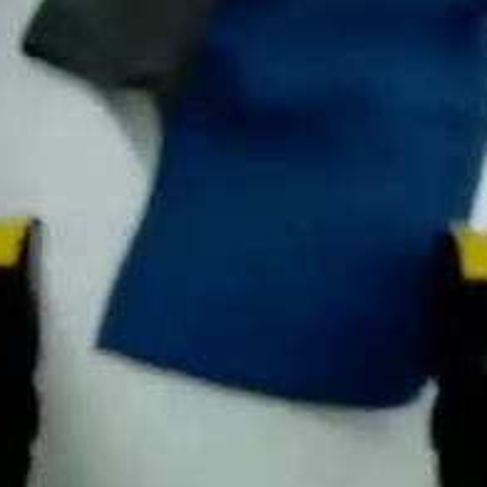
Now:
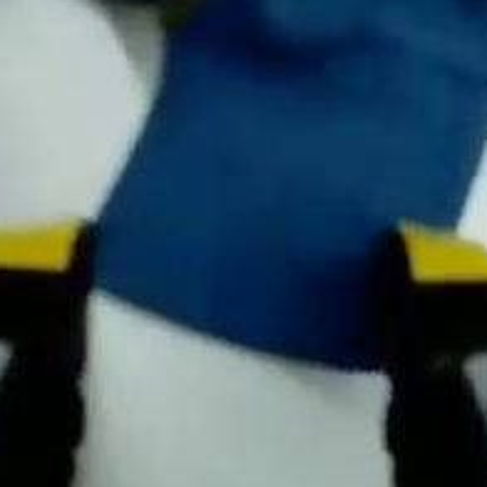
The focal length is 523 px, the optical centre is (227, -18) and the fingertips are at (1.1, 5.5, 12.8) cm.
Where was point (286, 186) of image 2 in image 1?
[289, 245]
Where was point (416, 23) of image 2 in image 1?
[399, 72]
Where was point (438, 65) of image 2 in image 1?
[425, 112]
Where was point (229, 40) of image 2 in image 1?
[219, 115]
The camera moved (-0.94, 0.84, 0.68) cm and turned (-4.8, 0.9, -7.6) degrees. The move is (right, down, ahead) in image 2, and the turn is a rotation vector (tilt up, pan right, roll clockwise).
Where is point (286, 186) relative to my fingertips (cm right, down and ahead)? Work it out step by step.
Same point in image 1: (289, 245)
Lens distortion: significant, but it mostly cancels in the depth
With the camera's turn undone = (289, 245) rotated by (4.8, -0.9, 7.6) degrees = (247, 197)
Disparity in x = 247 - 286 = -39 px
Pixels from centre = 247 - 227 = 20 px
Depth = (focal length × move right - pixels from centre × move ahead) / disparity = (523 × (-0.94) - 20 × 0.68) / (-39) = (-491.62 - 13.6) / (-39) = -505.22 / (-39) = 13.0 cm
Right of the camera ≈ 1.5 cm
Down from the camera ≈ 5.4 cm
Offset = (right, down, depth) - fingertips = (1.5, 5.4, 13.0) - (1.1, 5.5, 12.8) = (0.4, -0.1, 0.2) cm
Would closing now pinch that exact spot? yes
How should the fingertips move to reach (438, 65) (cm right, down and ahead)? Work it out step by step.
Same point in image 1: (425, 112)
Lens distortion: significant, but it mostly cancels in the depth
With the camera's turn undone = (425, 112) rotated by (4.8, -0.9, 7.6) degrees = (396, 90)
Disparity in x = 396 - 438 = -42 px
Pixels from centre = 396 - 227 = 169 px
Depth = (focal length × move right - pixels from centre × move ahead) / disparity = (523 × (-0.94) - 169 × 0.68) / (-42) = (-491.62 - 114.92) / (-42) = -606.54 / (-42) = 14.4 cm
Right of the camera ≈ 6.3 cm
Down from the camera ≈ 2.5 cm
Offset = (right, down, depth) - fingertips = (6.3, 2.5, 14.4) - (1.1, 5.5, 12.8) = (5.2, -3.0, 1.6) cm
Would closing now pinch that exact spot? no
